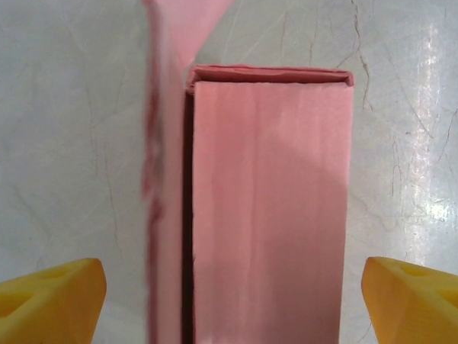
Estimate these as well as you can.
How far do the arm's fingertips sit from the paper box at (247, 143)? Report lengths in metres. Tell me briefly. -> The gap between the jaw tips and the paper box at (247, 143) is about 0.045 metres.
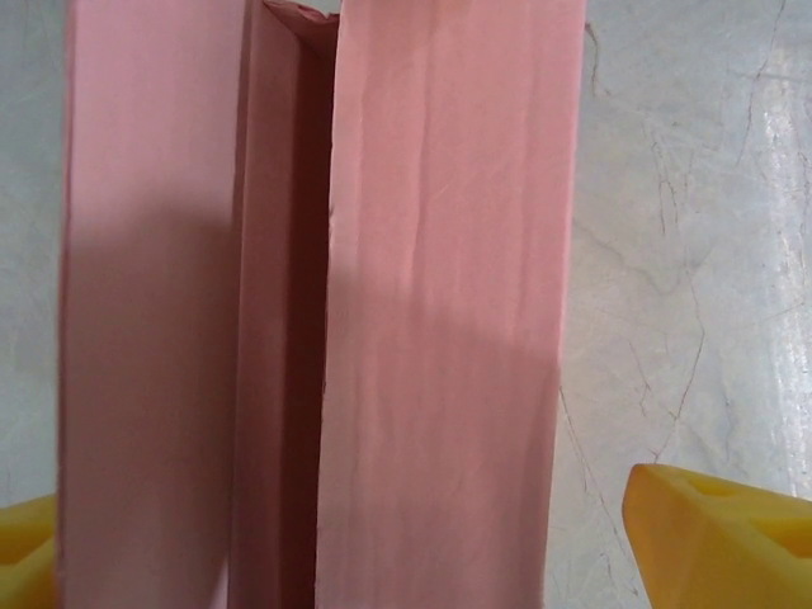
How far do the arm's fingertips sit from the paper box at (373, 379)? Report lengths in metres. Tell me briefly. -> The gap between the jaw tips and the paper box at (373, 379) is about 0.026 metres.
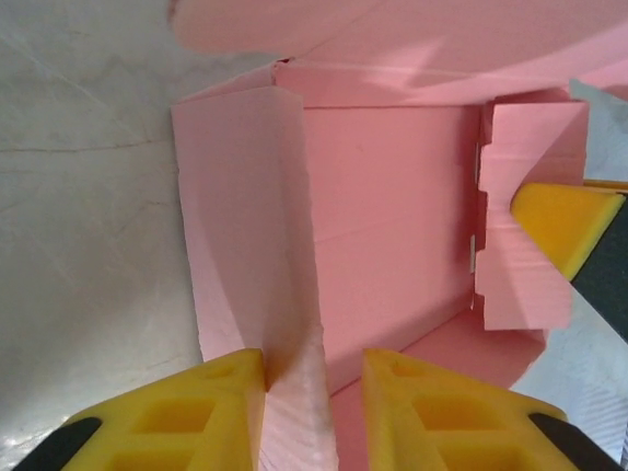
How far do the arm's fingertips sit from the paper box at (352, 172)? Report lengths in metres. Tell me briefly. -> The gap between the jaw tips and the paper box at (352, 172) is about 0.072 metres.
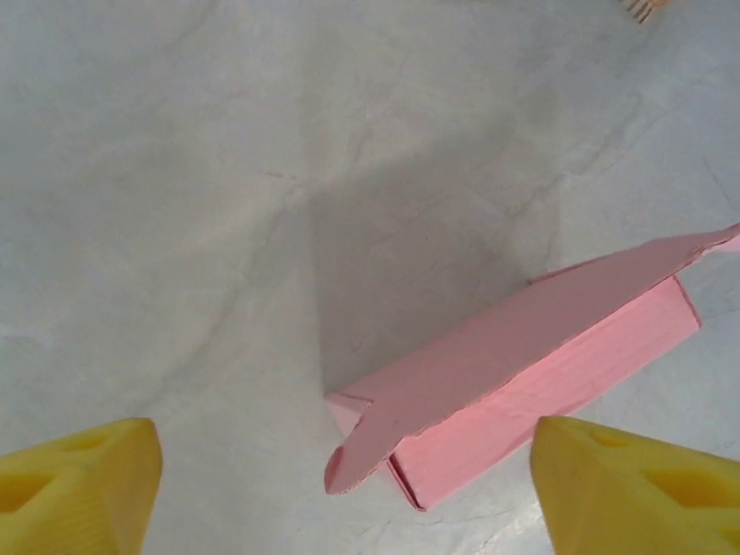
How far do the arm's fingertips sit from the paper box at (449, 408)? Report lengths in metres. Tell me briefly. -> The gap between the jaw tips and the paper box at (449, 408) is about 0.064 metres.
